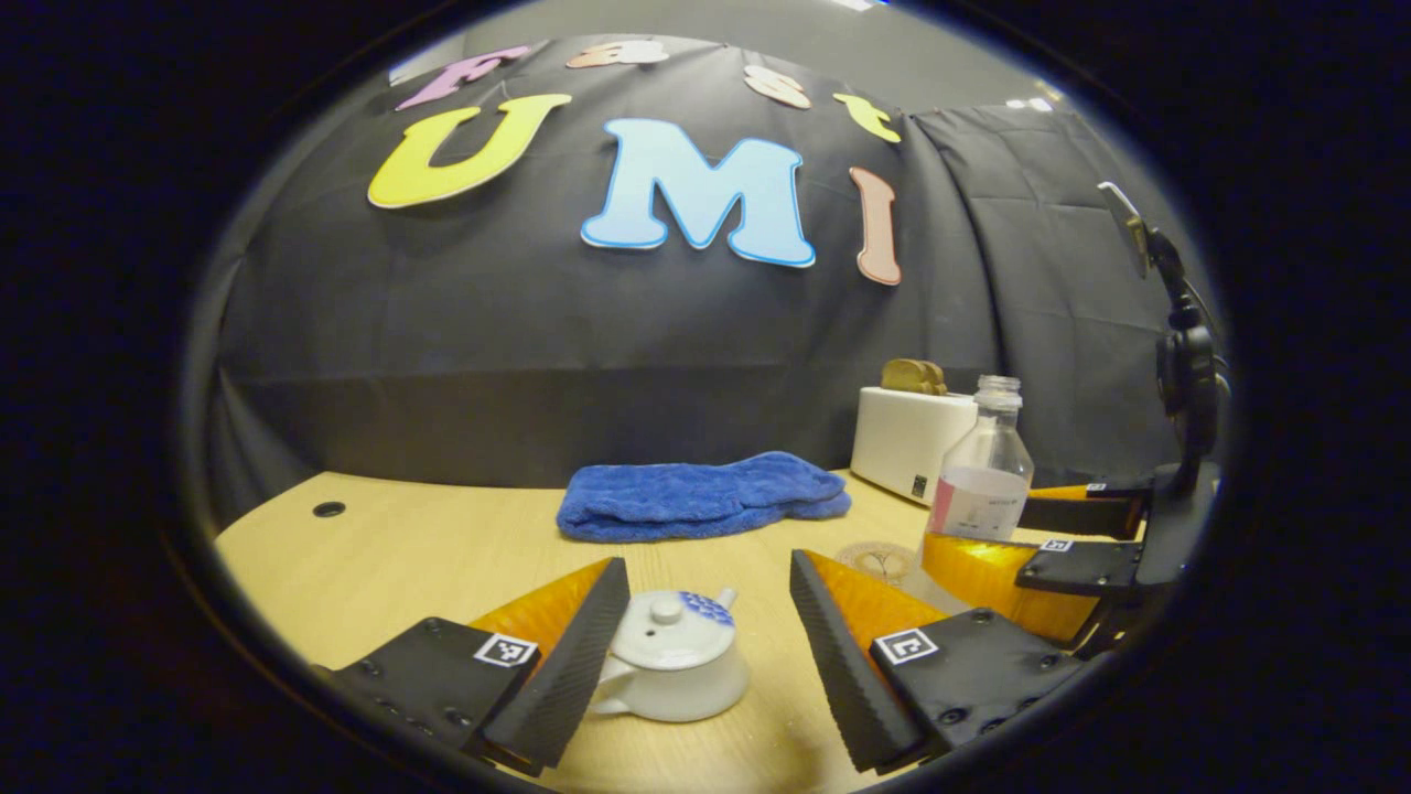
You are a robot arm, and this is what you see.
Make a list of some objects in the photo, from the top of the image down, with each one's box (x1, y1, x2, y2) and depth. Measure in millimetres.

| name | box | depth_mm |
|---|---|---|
| blue letter M | [581, 118, 815, 268] | 502 |
| white toaster | [850, 387, 977, 505] | 465 |
| blue towel | [557, 451, 851, 543] | 353 |
| round wooden coaster | [834, 541, 916, 586] | 277 |

